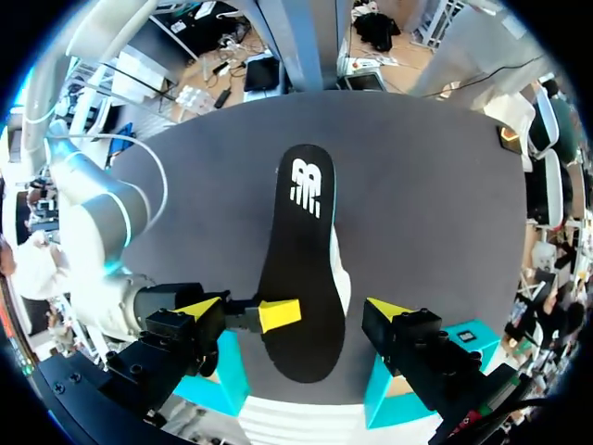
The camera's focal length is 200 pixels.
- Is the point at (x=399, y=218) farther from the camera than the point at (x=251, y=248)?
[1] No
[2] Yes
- 1
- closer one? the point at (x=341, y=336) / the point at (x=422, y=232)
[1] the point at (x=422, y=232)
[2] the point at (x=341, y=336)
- 2
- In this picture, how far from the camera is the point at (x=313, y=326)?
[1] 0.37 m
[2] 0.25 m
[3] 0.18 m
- 3
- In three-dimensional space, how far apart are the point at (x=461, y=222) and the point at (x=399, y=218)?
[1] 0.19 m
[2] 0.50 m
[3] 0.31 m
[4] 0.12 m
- 1
